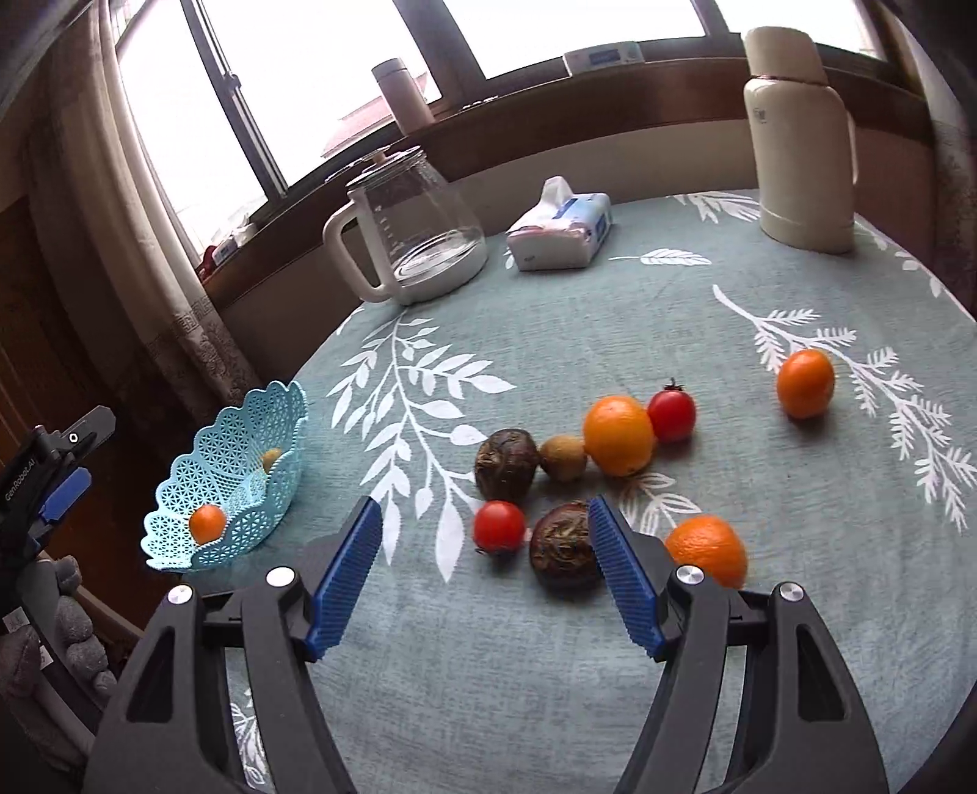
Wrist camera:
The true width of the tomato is 27 mm.
